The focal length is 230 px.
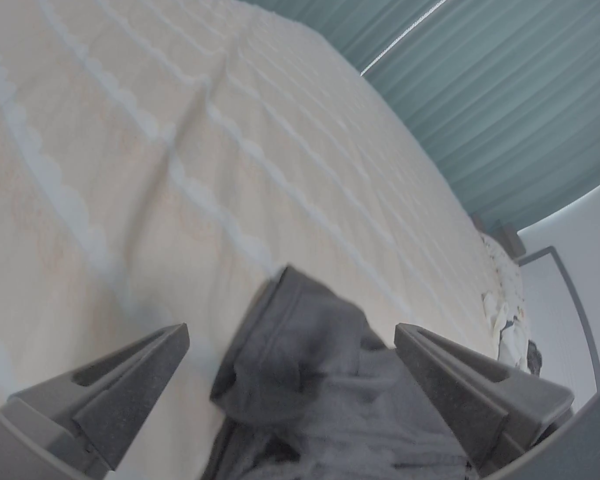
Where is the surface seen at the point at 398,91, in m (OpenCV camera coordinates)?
(0.631, -0.907, 1.176)

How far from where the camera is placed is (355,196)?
0.284 metres

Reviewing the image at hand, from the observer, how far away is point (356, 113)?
476 millimetres

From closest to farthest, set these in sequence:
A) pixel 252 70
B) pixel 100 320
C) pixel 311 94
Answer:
pixel 100 320 < pixel 252 70 < pixel 311 94

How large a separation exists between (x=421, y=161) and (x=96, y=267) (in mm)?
984

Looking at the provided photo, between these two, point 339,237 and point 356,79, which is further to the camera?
point 356,79

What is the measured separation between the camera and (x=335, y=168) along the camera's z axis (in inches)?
11.00

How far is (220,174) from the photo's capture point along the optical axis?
0.160 metres

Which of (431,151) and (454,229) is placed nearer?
(454,229)

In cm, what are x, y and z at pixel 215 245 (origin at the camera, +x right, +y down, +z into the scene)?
(-5.3, 0.4, 13.7)

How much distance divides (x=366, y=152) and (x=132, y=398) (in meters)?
0.431

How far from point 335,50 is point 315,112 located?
2.955 ft

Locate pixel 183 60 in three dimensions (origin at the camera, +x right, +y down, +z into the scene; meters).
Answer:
(-0.126, -0.193, 0.181)

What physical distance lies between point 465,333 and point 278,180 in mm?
462

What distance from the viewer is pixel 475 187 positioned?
139.3 cm

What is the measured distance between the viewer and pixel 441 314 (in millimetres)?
327

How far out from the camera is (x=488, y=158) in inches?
47.90

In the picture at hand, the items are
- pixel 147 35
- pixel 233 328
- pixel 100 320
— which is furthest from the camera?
pixel 147 35

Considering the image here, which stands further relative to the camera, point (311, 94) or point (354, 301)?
point (311, 94)

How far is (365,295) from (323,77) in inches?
19.79

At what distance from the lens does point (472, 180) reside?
4.489 feet

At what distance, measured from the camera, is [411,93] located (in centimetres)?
115.3

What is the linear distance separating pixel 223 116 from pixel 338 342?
21.4cm
